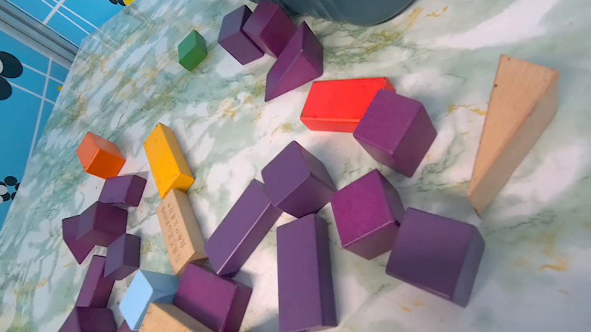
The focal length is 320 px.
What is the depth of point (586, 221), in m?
0.133
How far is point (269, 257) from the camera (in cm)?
21.1
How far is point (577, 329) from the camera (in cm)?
12.4
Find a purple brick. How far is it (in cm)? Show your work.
Position in the image: (305, 262)
Opposite edges: (297, 219), (309, 331)
Size in the image = sqrt((309 - 297)^2 + (331 - 219)^2) = 113 px
Real size ≈ 5.9 cm
Depth = focal length * real size / size in the image = 320 * 5.9 / 113 = 16.7 cm
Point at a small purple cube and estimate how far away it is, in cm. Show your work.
Position in the image: (295, 175)
Opposite edges: (273, 158), (322, 207)
Size in the image = sqrt((322 - 273)^2 + (207 - 158)^2) = 69 px
Real size ≈ 4.1 cm
Depth = focal length * real size / size in the image = 320 * 4.1 / 69 = 19.0 cm
